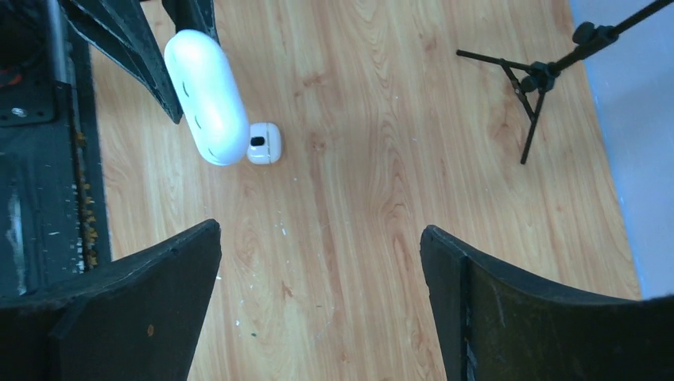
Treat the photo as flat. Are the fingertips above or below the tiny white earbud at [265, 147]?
The fingertips appear below the tiny white earbud at [265, 147] in the photo.
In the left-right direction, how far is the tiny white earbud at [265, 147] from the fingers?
It's 8.0 cm left.
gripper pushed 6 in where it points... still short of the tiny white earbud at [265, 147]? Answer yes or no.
yes
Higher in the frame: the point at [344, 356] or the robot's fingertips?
The robot's fingertips are higher in the frame.
